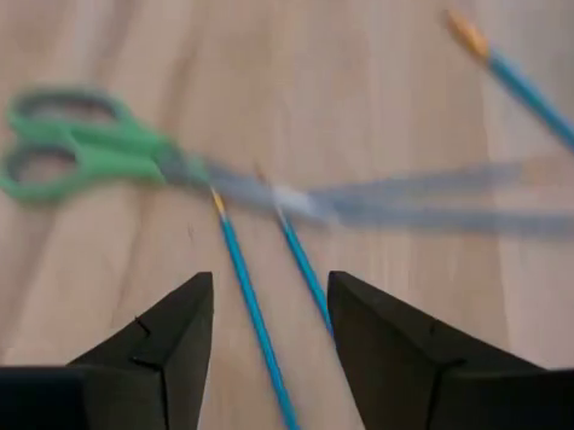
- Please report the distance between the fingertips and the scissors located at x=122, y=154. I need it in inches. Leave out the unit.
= 5.4
